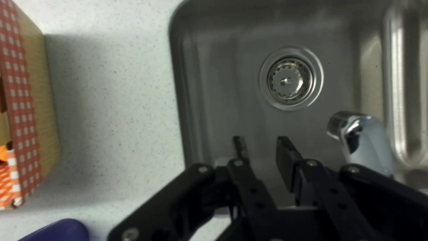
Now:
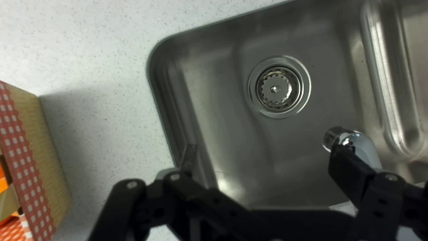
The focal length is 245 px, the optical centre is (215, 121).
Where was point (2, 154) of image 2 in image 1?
[1, 77]
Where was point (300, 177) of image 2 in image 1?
hidden
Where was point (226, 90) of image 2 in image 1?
[238, 73]
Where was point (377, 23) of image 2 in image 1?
[399, 29]
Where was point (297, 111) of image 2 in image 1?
[305, 106]
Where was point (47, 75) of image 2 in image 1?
[58, 13]
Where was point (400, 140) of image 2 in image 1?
[402, 150]
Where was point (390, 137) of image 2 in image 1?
[392, 146]
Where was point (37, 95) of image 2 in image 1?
[43, 33]
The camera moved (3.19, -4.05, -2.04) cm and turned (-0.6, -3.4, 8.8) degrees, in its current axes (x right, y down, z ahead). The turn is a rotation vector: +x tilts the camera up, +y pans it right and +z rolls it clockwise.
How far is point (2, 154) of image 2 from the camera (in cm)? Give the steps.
In image 1: (1, 77)
Lens distortion: small
Without the rotation = (1, 77) rotated by (0.6, 3.4, -8.8) degrees = (21, 107)
Disparity in y = 107 - 154 = -47 px
Pixels from centre = 107 - 121 = -14 px
Depth = (focal length × move down - pixels from centre × move ahead) / disparity = (245 × (-4.05) - (-14) × (-2.04)) / (-47) = (-992.25 - 28.56) / (-47) = -1020.81 / (-47) = 21.7 cm
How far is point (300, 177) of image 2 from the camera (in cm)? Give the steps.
In image 1: hidden, so can't triangulate
Estimated depth ≈ 47.5 cm
